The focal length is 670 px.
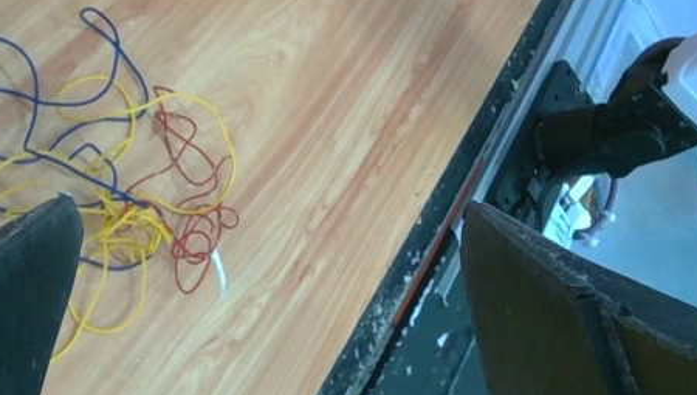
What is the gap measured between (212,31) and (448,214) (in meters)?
0.251

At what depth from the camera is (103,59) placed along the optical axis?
376 mm

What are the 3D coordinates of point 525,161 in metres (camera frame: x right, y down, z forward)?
(0.159, -0.034, 0.632)

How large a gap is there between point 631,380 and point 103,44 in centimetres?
35.9

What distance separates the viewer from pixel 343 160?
0.496 metres

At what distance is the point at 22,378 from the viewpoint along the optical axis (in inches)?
4.45

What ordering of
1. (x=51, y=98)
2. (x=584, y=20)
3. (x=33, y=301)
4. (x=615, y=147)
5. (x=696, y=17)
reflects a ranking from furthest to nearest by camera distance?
(x=696, y=17) > (x=584, y=20) > (x=615, y=147) > (x=51, y=98) > (x=33, y=301)

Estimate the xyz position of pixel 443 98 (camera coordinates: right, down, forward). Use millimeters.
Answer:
(80, -85, 579)

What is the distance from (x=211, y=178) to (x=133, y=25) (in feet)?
0.350

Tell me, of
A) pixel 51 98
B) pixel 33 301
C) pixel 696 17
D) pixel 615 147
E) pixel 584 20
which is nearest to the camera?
pixel 33 301

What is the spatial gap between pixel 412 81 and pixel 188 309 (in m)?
0.270

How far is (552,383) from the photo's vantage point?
0.356 feet

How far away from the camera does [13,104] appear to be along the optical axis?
340 millimetres

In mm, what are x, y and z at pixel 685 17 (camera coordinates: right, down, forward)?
(407, -220, 843)

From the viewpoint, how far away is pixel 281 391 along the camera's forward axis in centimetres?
44.0

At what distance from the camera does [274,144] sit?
0.456m

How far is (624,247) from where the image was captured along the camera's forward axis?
0.737m

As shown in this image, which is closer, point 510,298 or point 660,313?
point 660,313

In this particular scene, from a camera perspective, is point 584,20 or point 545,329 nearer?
point 545,329

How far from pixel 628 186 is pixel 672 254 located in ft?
0.362

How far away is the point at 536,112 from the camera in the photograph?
2.136 ft

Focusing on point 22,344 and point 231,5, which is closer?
point 22,344

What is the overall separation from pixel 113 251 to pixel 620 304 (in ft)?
1.066
